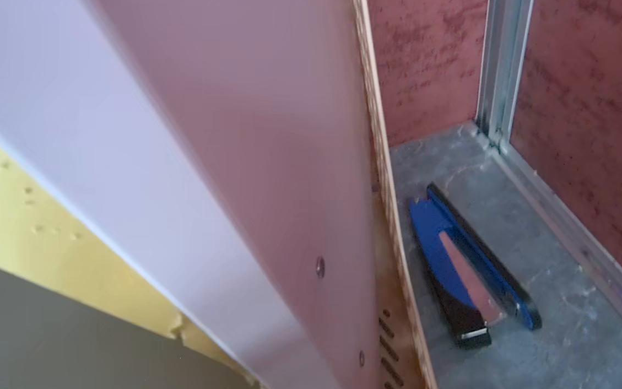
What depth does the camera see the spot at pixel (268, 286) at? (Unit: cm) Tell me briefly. 9.5 cm or so.
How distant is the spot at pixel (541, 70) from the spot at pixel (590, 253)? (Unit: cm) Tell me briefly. About 18.8 cm apart.
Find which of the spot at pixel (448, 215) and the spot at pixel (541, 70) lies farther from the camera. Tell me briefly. My answer is the spot at pixel (541, 70).
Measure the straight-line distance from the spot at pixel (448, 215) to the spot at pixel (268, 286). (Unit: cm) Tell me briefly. Roughly 28.0 cm in a straight line.
